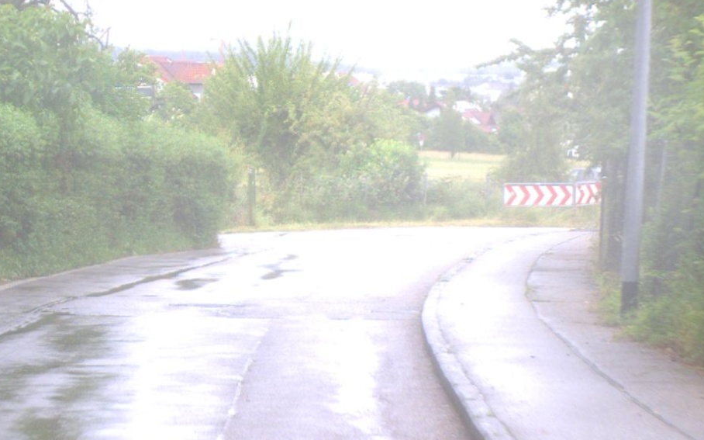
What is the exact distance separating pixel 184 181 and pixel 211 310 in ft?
52.0

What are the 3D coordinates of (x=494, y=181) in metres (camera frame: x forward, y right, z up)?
(75.14, 4.01, 1.06)

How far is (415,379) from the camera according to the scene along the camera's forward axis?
1788 cm

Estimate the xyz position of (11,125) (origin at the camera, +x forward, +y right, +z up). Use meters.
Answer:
(27.73, -3.57, 0.99)

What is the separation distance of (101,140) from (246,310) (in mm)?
8282

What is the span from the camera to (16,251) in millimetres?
28986

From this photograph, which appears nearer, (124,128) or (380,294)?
(380,294)

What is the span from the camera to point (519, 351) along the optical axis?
1865 centimetres

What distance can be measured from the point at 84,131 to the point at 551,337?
39.0 feet

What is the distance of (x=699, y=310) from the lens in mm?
18951

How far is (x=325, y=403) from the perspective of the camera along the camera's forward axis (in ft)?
54.0

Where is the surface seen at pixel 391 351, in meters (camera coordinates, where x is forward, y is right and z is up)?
(20.12, 0.30, -0.99)

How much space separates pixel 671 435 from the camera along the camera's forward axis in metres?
13.5

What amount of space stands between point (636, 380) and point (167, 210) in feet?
76.7

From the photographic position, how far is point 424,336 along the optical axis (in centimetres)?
2182

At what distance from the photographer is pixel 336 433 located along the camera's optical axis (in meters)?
14.6

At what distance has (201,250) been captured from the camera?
138ft

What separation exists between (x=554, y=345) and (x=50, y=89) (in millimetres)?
12232

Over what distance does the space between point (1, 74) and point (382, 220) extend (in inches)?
1513
